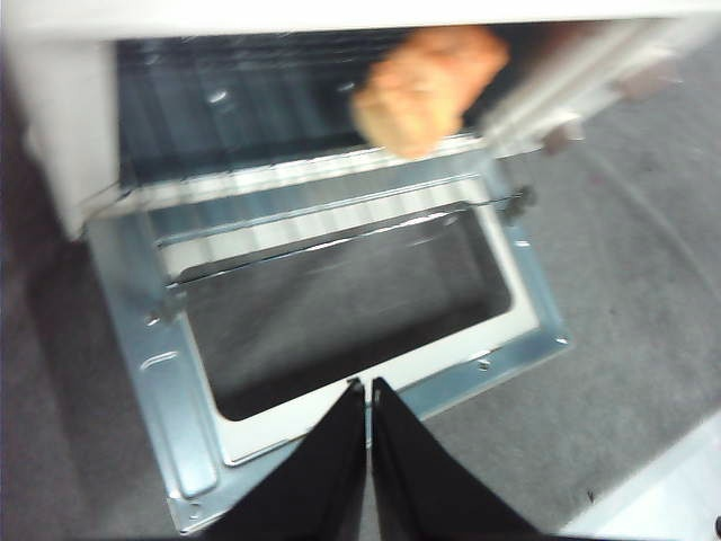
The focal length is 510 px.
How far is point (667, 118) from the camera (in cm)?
58.2
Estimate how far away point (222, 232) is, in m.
0.315
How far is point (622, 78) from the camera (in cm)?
30.9
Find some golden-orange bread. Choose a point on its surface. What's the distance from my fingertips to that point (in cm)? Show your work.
Where the fingertips would meet: at (373, 394), depth: about 12.3 cm
Golden-orange bread: at (414, 98), depth: about 29.1 cm
Ahead = object depth - fingertip depth = 29.1 - 12.3 = 16.8 cm
Right of the fingertips: about 2.4 cm
Down from the fingertips: about -12.8 cm
Distance = sqrt(ahead^2 + right^2 + down^2) = sqrt(16.8^2 + 2.4^2 + (-12.8)^2) = 21.3 cm
